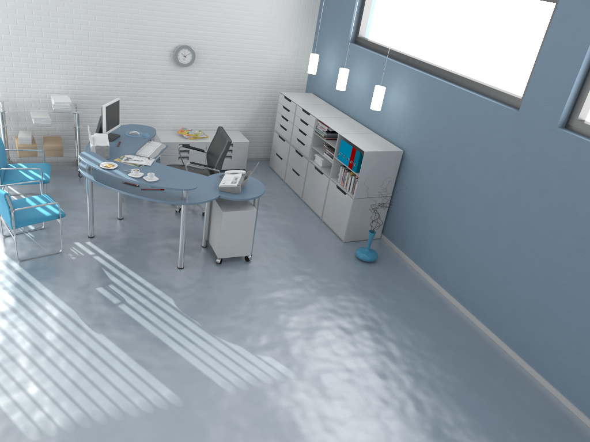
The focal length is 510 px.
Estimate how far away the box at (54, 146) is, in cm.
629.9
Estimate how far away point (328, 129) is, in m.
6.344
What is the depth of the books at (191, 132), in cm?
700.3
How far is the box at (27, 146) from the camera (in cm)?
616.8
